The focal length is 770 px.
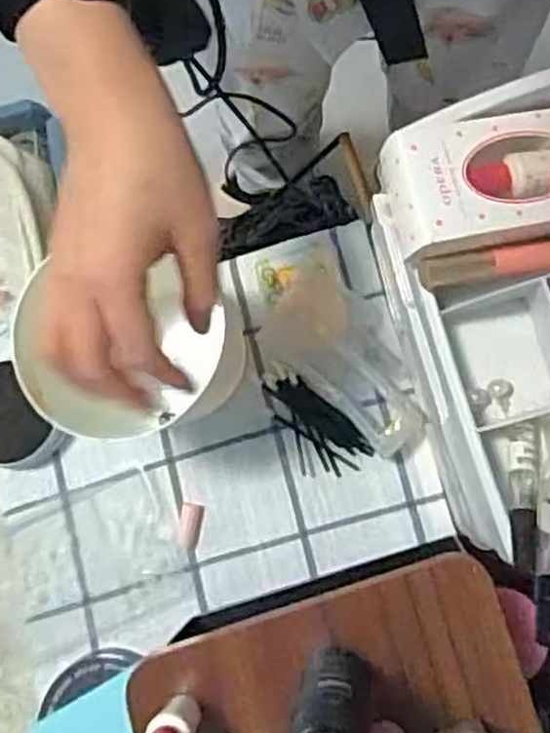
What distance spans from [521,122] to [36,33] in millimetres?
237

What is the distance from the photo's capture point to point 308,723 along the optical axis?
0.367 meters

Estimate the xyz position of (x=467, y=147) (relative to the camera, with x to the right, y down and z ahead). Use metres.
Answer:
(0.097, -0.110, 0.365)

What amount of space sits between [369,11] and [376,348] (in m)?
0.247

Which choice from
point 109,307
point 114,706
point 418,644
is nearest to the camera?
point 109,307

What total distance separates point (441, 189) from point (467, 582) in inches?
9.10

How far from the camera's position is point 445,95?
0.828 metres

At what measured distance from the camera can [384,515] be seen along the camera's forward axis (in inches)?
23.95

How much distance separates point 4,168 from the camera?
3.437 feet

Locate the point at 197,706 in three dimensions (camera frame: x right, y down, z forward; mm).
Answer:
(-40, 188, 467)

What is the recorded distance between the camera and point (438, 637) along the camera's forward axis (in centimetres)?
45.6

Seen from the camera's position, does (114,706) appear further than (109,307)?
Yes

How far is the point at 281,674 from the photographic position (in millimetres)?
462

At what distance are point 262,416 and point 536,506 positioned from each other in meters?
0.289

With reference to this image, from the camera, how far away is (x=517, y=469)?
1.252 ft

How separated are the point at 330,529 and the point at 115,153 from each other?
36.2 cm

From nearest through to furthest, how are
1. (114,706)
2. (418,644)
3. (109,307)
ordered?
1. (109,307)
2. (418,644)
3. (114,706)

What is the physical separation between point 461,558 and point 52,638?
0.341 meters

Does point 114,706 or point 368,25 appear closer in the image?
point 368,25

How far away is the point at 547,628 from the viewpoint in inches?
13.07

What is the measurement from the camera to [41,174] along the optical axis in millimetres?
1078

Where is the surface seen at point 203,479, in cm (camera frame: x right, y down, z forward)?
(-5.2, 8.4, 62.7)

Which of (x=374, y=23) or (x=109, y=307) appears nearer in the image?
(x=109, y=307)
